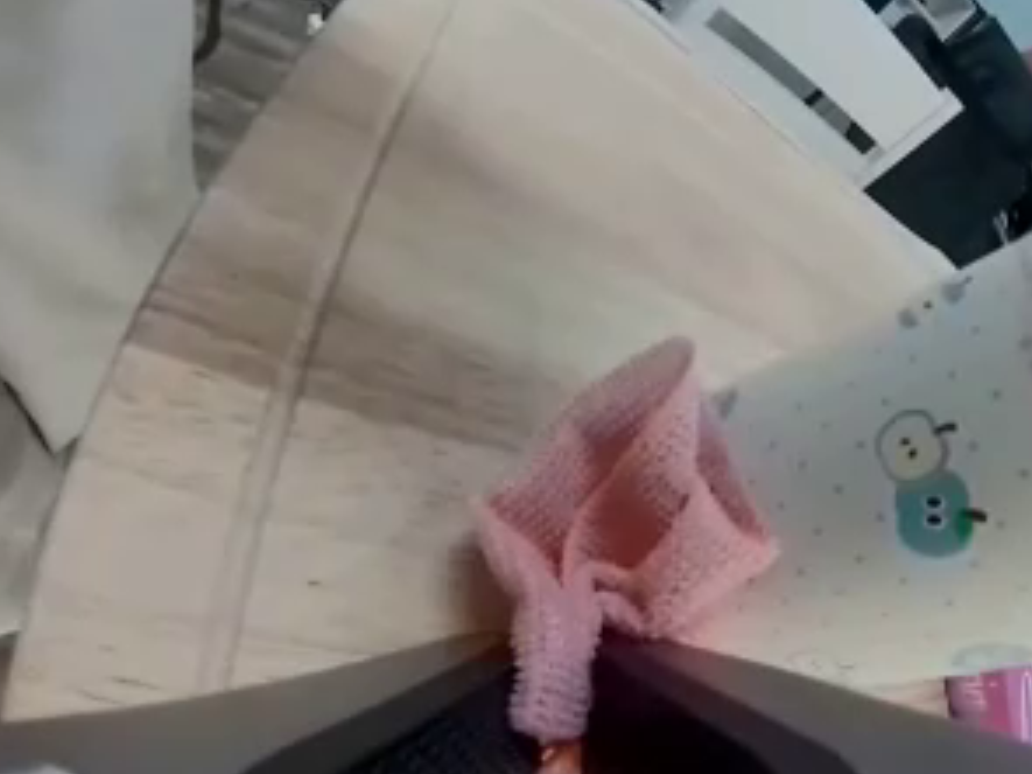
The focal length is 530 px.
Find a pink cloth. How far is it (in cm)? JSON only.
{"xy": [624, 523], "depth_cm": 11.2}
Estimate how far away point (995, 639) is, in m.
0.07
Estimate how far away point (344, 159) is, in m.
0.14
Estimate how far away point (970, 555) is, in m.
0.07
